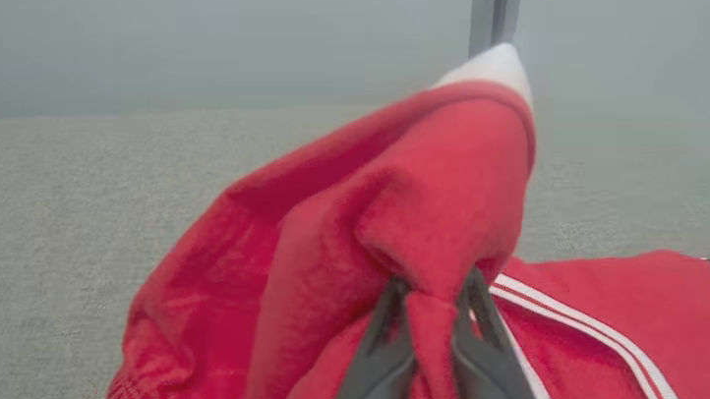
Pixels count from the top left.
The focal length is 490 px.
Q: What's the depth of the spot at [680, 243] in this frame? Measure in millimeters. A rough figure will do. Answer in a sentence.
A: Its depth is about 266 millimetres.
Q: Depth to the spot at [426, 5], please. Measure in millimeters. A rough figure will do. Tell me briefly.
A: Estimated at 626 millimetres.
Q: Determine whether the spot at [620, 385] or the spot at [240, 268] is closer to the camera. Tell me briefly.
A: Closer: the spot at [240, 268]
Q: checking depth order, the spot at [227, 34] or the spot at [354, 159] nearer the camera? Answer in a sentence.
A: The spot at [354, 159] is in front.
